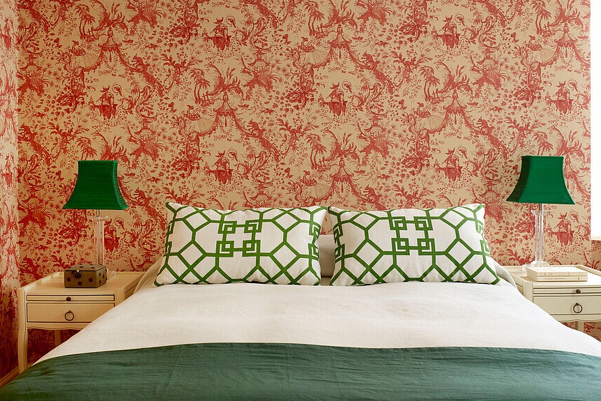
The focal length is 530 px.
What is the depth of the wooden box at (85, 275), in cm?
259.0
